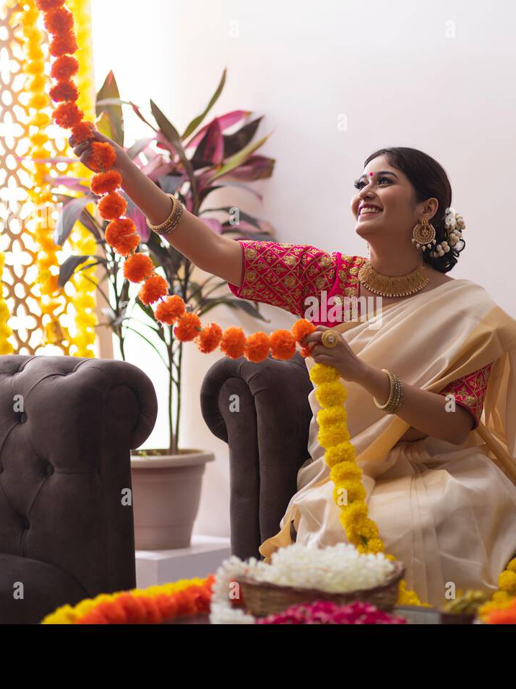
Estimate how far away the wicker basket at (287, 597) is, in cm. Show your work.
Opposite edges: (230, 602), (398, 588)
Real size ≈ 25.9 cm
Apparent size = √((398 − 230)² + (602 − 588)²) = 169 px
Focal length ≈ 980 px
Depth = focal length × real size / apparent size = 980 × 25.9 / 169 = 150.2 cm
